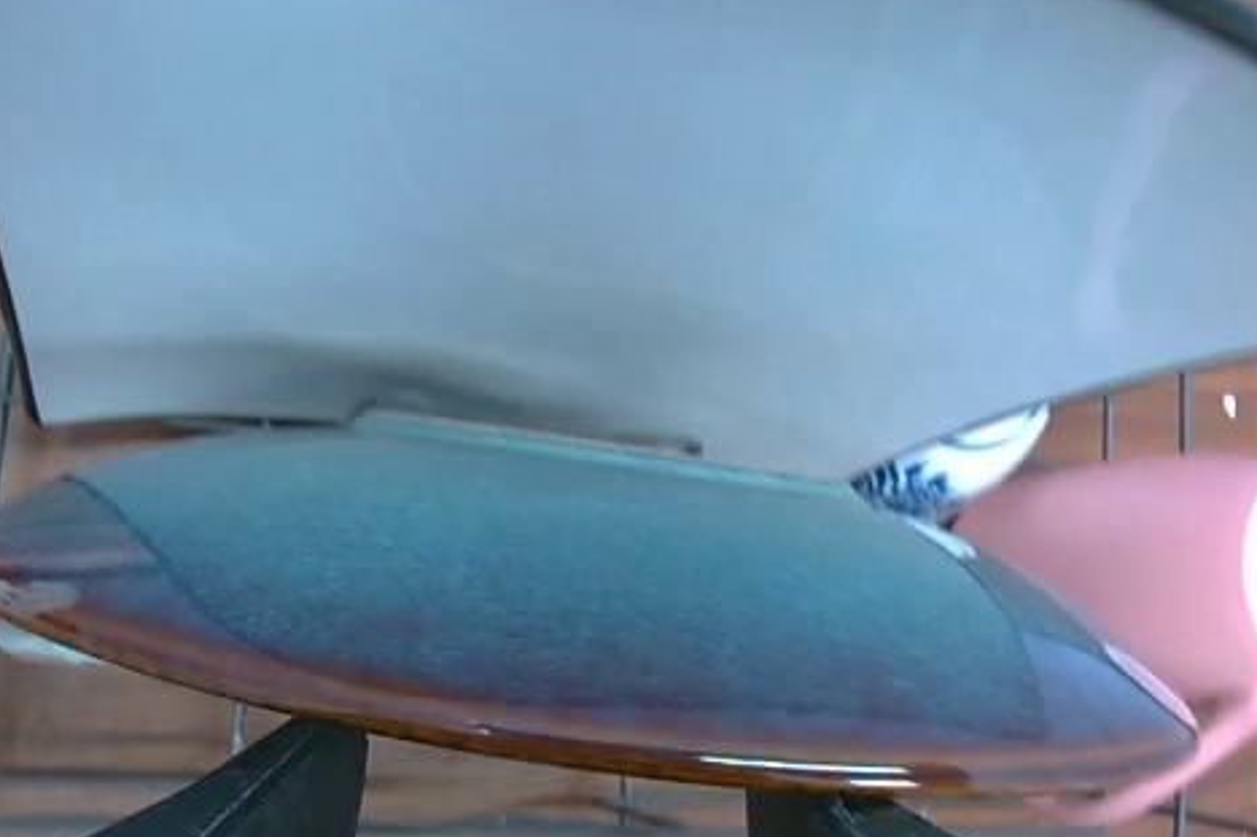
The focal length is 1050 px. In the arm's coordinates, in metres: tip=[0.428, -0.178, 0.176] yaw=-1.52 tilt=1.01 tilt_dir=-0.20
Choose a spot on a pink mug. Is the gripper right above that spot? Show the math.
Pink mug: at (1234, 571)
Going straight down, the gripper lands at: (551, 728)
Offset right in the image ≈ 0.197 m
Offset up in the image ≈ 0.035 m
Image right, in the arm's axes = (cos(yaw), sin(yaw)) = (cos(-1.52), sin(-1.52)) = (0.051, -0.999)
Image up, in the arm's axes = (-sin(yaw), cos(yaw)) = (0.999, 0.051)
Move = offset right · image right + offset up · image up = 0.197 · (0.051, -0.999) + 0.035 · (0.999, 0.051) = (0.045, -0.195) m
Target = tip + move = (0.428, -0.178) + (0.045, -0.195) = (0.473, -0.373) m
Length of the move = √(0.045² + (-0.195)²) = 0.200 m
Lined up (within 0.02 m)? 0.200 ≥ 0.02, so no
